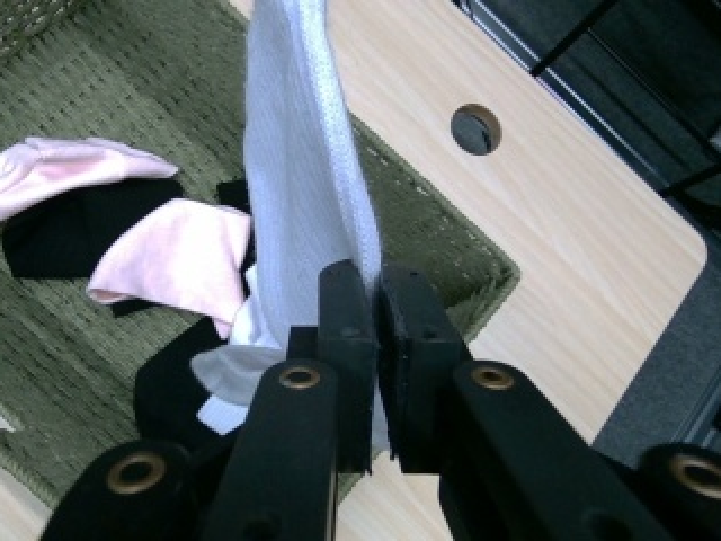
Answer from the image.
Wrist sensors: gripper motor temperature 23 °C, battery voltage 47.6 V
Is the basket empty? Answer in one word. No
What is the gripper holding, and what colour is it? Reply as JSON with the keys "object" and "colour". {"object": "sock", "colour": "white"}
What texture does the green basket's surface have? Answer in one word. Woven
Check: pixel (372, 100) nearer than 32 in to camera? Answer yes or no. yes
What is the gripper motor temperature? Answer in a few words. 23 °C
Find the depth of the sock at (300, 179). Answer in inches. 5.5
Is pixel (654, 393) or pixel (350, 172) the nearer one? pixel (350, 172)
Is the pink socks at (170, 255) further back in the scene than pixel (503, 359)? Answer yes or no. no
